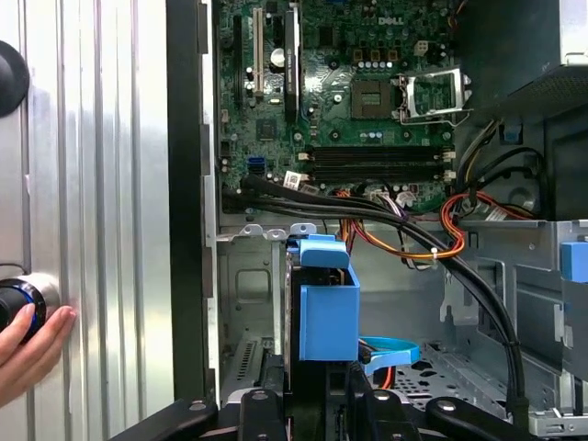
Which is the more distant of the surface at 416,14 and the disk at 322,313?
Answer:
I think the surface at 416,14.
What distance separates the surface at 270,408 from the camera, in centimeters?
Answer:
Maybe 9.7cm.
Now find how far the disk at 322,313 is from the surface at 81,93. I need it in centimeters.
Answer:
Approximately 39.7cm.
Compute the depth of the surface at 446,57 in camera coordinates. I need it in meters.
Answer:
About 0.380m from the camera.
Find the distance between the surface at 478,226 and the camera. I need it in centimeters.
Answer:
Roughly 33.5cm from the viewpoint.
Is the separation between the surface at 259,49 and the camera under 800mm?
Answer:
Yes
